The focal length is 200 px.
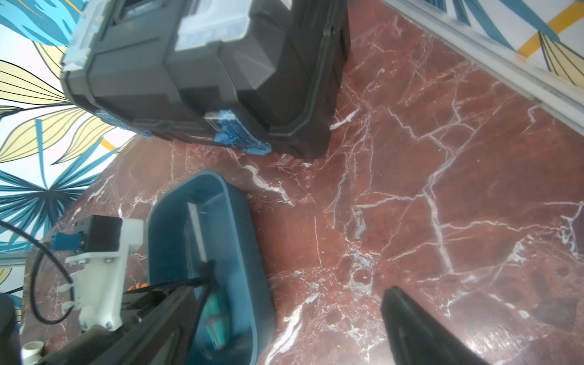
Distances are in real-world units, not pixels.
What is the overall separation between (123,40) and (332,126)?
0.274 meters

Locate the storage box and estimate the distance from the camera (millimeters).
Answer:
[240, 240], 251 millimeters

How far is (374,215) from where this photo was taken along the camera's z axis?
25.1 centimetres

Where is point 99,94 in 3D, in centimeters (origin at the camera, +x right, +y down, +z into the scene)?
(-24.3, -10.4, 26.5)

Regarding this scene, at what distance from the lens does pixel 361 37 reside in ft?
1.022

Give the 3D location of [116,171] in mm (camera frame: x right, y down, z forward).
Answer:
(-442, -22, 529)

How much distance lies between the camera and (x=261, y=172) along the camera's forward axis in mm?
335

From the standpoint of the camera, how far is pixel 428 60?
0.263 meters

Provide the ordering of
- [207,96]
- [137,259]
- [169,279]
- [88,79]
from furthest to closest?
[137,259]
[169,279]
[88,79]
[207,96]

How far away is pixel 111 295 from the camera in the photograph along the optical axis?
196 millimetres

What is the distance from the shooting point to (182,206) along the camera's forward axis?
351mm

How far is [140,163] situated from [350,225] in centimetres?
49.3

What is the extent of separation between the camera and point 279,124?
0.632 feet

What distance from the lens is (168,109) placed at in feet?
0.790

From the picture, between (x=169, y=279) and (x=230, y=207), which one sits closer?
(x=230, y=207)

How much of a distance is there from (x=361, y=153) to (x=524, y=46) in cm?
23.1

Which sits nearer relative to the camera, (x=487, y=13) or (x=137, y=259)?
(x=487, y=13)

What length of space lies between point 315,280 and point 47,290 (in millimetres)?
744
